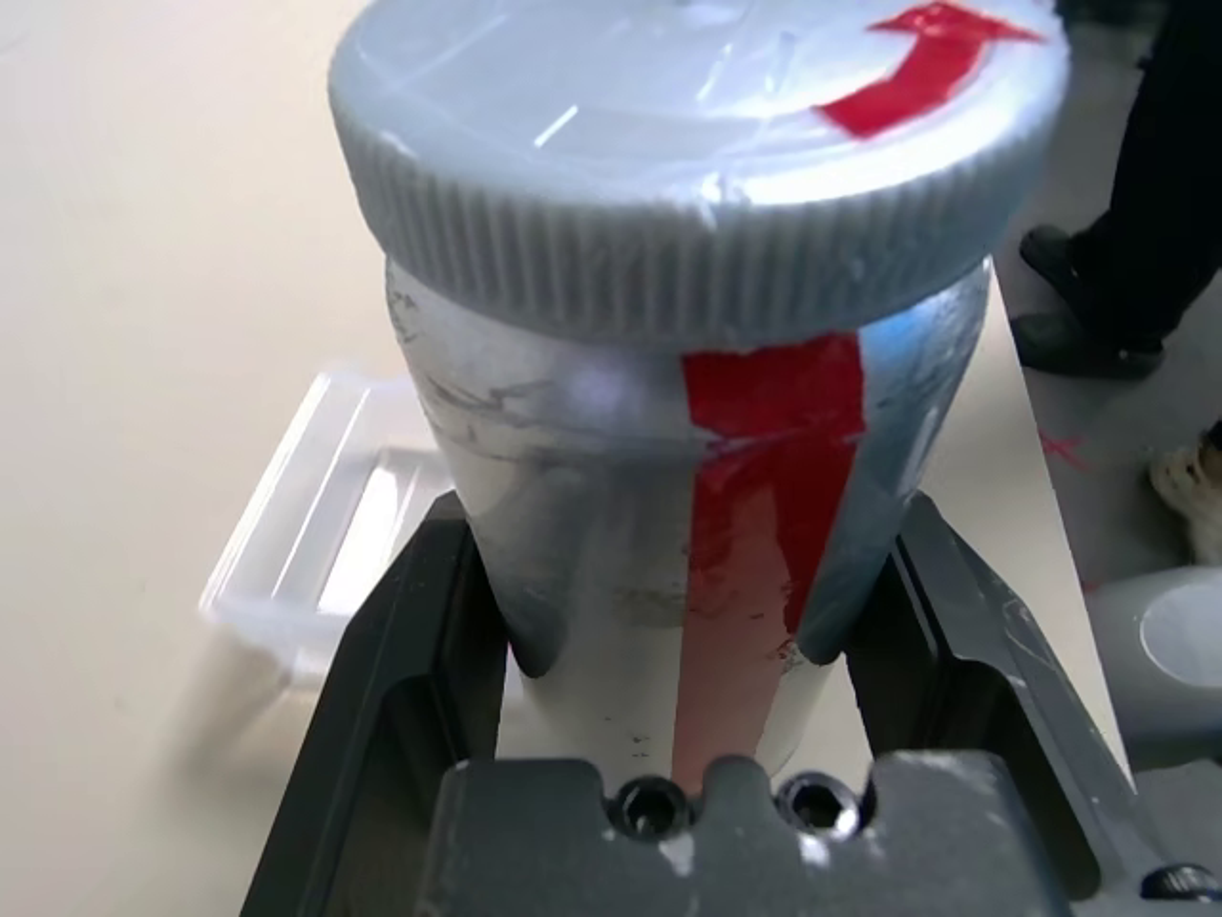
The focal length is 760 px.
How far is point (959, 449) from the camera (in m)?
0.270
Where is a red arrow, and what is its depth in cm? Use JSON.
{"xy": [951, 33], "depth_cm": 5.7}
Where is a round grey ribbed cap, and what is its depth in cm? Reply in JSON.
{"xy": [642, 172], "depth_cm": 4.8}
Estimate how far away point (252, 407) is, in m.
0.253
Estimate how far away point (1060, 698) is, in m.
0.077
